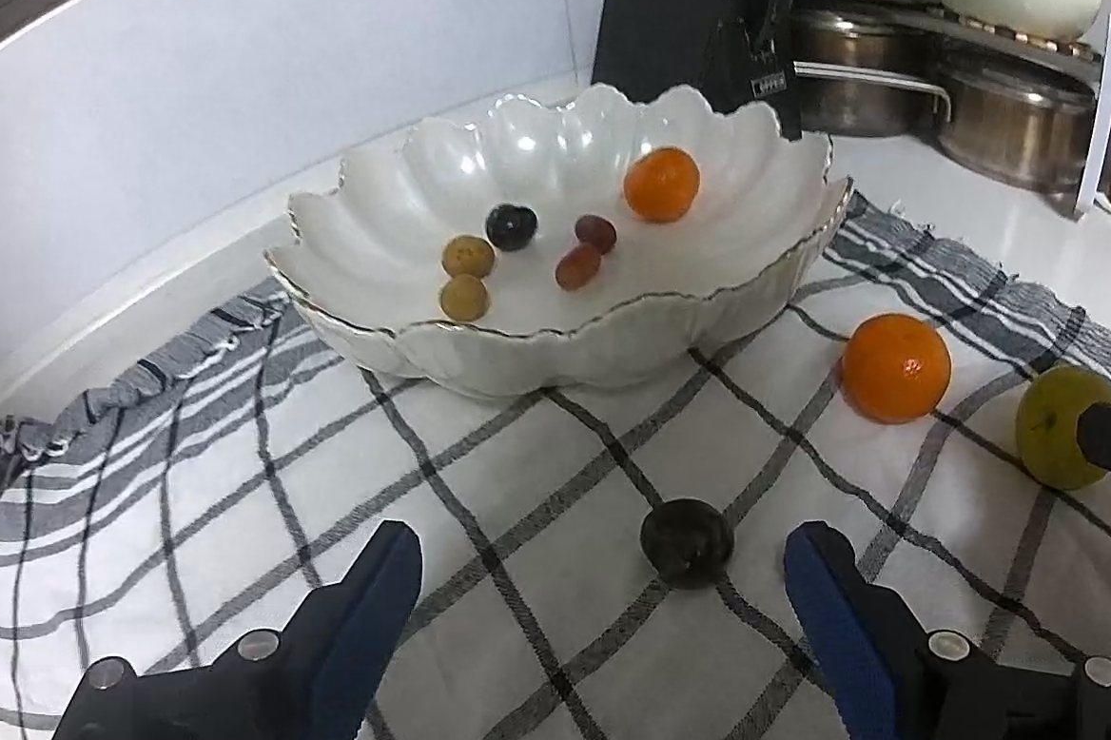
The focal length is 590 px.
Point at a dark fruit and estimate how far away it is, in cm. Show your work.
Location: (688, 544)
Edges: (640, 543), (734, 543)
Span in pixels = 734 - 640 = 94 px
True span: about 2.9 cm
Distance = focal length * true span / span in pixels = 590 * 2.9 / 94 = 18.2 cm
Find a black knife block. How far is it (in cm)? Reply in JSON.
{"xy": [705, 5], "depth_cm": 31.7}
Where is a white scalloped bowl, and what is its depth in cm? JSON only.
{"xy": [343, 195], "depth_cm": 30.9}
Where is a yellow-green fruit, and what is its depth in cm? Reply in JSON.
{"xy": [1052, 418], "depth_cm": 16.6}
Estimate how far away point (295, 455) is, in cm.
23.6
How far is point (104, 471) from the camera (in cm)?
23.6
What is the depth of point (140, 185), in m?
0.28
